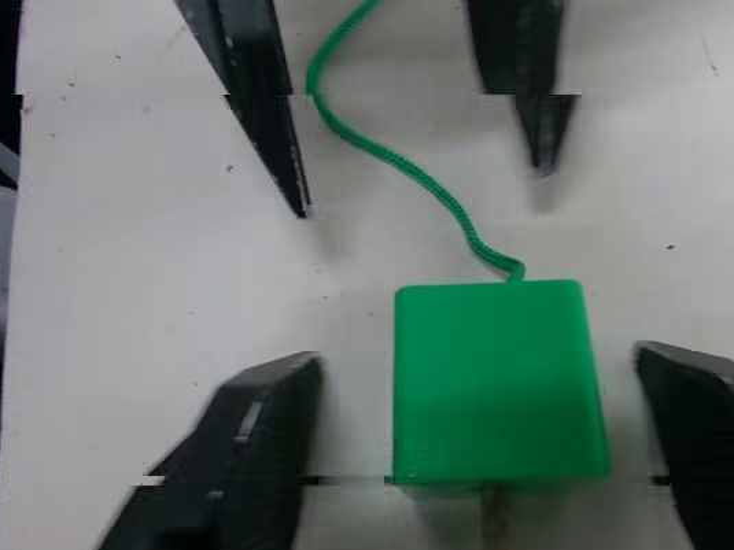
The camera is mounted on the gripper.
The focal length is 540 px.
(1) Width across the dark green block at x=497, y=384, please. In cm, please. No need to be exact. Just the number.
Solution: 3
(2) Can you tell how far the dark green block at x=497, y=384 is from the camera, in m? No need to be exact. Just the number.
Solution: 0.08
